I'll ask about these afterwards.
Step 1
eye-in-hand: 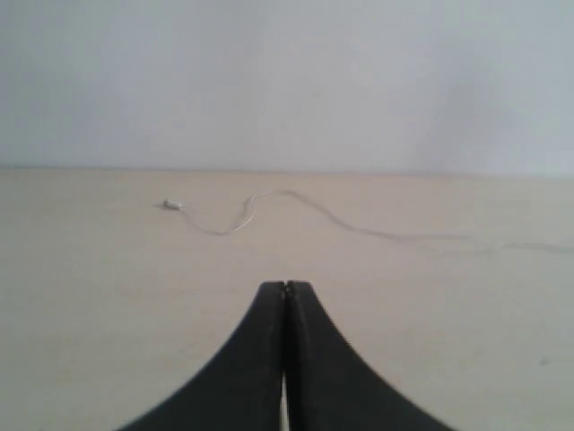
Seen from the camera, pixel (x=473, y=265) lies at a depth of 0.514 metres.
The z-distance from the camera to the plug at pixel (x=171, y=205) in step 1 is 0.589 metres.
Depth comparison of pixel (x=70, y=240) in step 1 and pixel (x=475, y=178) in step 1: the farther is pixel (x=475, y=178) in step 1.
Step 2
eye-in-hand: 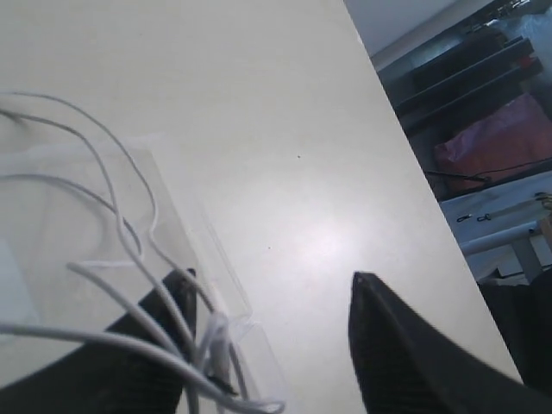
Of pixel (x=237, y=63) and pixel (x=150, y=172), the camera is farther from pixel (x=237, y=63).
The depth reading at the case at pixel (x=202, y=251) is 0.204 metres.
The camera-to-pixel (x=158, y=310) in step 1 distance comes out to 0.416 metres.
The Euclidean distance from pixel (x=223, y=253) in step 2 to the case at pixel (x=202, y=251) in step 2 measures 0.014 metres.
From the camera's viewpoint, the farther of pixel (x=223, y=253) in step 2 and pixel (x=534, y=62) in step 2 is pixel (x=534, y=62) in step 2.
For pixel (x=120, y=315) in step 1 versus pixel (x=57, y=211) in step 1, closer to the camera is pixel (x=120, y=315) in step 1.
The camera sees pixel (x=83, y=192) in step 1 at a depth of 0.608 metres.
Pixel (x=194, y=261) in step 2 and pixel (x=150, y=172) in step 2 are 0.047 metres apart.
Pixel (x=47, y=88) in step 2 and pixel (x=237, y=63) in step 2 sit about 0.144 metres from each other.
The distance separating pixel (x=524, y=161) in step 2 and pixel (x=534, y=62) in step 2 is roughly 1.314 metres.
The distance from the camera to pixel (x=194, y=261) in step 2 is 0.198 metres.
